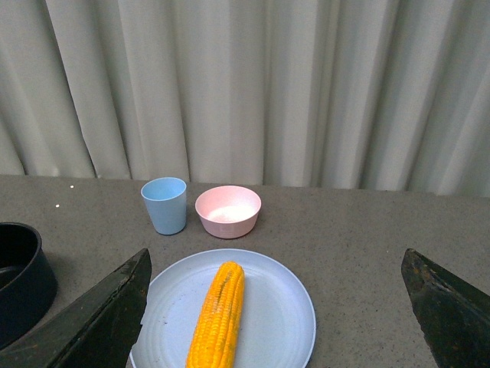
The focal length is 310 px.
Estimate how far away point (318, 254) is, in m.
0.51
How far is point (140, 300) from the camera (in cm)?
9.0
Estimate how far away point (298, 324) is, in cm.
38.2
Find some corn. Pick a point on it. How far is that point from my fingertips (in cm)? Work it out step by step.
Where the fingertips would meet: pixel (269, 256), depth ≈ 10.0 cm
Corn: pixel (213, 344), depth ≈ 31.4 cm
Forward = object depth - fingertip depth = 31.4 - 10.0 = 21.4 cm
Right of the fingertips ≈ -4.1 cm
Down from the fingertips ≈ 14.0 cm
Straight-line distance = √(forward² + right² + down²) = √(21.4² + (-4.1)² + 14.0²) = 25.9 cm
